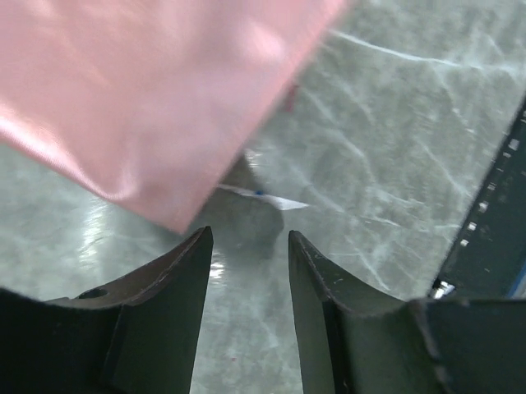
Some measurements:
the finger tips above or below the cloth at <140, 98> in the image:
below
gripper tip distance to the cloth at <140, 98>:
0.075 meters
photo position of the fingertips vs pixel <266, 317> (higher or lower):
higher
